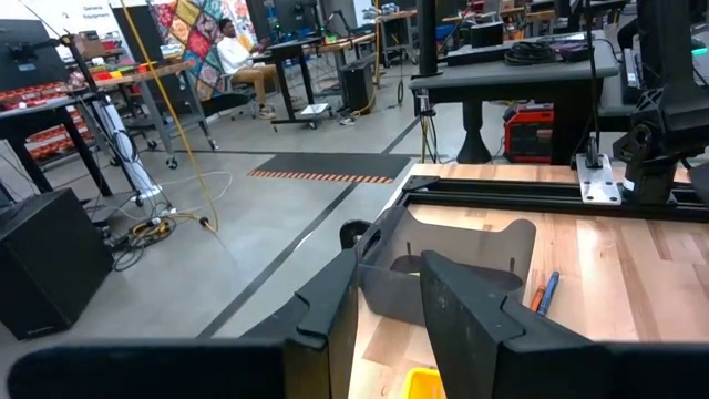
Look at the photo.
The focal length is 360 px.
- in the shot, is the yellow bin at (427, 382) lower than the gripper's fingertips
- Yes.
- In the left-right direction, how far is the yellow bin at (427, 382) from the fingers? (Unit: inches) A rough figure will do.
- 2 in right.
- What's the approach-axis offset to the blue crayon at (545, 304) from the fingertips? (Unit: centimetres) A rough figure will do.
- 25 cm.
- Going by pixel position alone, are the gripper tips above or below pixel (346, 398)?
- Above.
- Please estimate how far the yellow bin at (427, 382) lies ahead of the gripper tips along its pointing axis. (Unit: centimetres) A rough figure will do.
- 14 cm.
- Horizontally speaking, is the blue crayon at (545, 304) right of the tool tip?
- Yes.
